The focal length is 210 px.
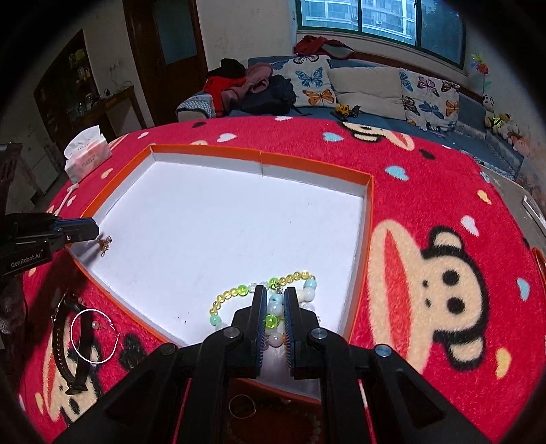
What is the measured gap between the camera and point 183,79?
163.3cm

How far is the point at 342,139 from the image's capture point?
0.900 feet

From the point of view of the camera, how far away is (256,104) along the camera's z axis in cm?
112.0

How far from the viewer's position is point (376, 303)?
13.7cm

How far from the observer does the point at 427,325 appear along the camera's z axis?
0.386ft

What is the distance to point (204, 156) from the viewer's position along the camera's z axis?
0.236m

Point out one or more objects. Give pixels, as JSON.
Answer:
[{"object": "thin white wire hoop", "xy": [95, 336]}, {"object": "dark strap bracelet", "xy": [65, 342]}, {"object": "thin gold ring", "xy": [242, 406]}]

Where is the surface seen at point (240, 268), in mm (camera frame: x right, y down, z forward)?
(-26, 25, 160)

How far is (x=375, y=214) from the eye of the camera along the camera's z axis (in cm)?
18.5

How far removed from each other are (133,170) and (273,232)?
0.226 m

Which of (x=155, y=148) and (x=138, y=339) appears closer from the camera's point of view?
(x=138, y=339)

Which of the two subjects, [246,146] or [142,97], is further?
[142,97]

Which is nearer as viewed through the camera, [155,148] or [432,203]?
[432,203]

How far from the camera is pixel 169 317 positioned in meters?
0.137

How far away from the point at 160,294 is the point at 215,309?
0.168 ft

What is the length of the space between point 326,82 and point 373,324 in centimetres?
164.1

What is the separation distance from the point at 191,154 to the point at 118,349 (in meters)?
0.234

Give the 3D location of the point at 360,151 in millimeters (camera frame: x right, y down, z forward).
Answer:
(118, -116, 252)
